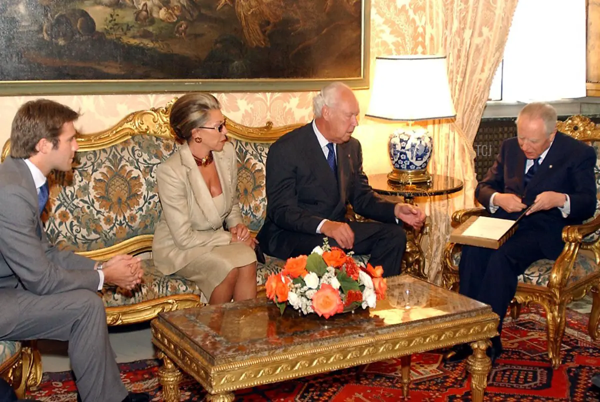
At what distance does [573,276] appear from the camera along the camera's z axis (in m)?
4.30

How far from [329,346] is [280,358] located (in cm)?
22

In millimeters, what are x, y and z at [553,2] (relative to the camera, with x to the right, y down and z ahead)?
(2137, -1674, 6238)

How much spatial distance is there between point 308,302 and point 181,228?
1209 millimetres

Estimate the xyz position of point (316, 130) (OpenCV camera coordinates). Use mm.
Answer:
(103, -431, 4539)

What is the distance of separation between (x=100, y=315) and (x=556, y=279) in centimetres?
246

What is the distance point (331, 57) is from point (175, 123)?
5.10ft

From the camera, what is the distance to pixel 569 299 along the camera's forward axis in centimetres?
424

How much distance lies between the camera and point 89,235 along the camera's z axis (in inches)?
169

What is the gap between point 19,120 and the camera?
11.0ft

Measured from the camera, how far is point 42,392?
3928 mm

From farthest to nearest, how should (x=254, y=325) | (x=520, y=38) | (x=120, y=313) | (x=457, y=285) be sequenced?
(x=520, y=38) → (x=457, y=285) → (x=120, y=313) → (x=254, y=325)

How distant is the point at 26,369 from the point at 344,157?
219cm

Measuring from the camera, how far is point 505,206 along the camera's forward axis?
4438 millimetres

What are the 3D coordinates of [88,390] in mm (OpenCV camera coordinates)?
(-946, 850, 3318)

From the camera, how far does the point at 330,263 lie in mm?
3133

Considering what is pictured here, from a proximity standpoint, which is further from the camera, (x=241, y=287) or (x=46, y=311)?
(x=241, y=287)

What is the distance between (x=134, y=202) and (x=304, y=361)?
6.33 feet

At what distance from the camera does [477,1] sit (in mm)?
5574

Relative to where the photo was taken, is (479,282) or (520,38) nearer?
(479,282)

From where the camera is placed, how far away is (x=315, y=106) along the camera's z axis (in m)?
4.49

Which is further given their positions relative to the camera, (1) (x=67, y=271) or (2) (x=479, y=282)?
(2) (x=479, y=282)

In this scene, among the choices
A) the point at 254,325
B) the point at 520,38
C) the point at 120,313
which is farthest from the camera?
the point at 520,38
